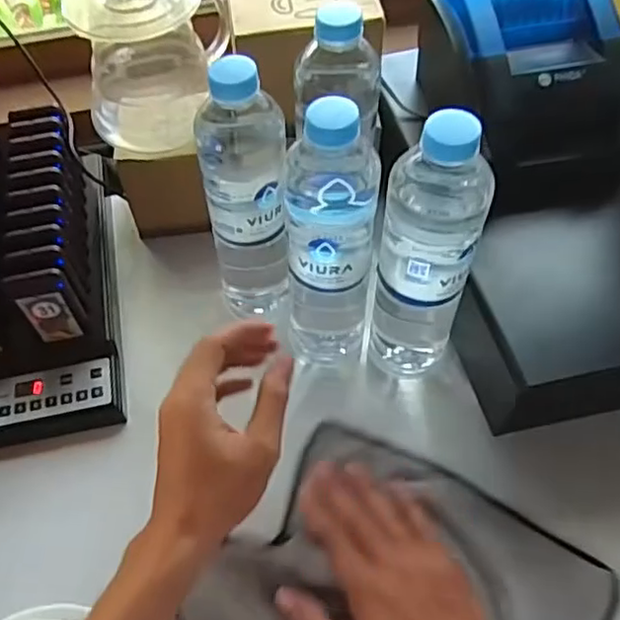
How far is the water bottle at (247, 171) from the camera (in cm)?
46.7
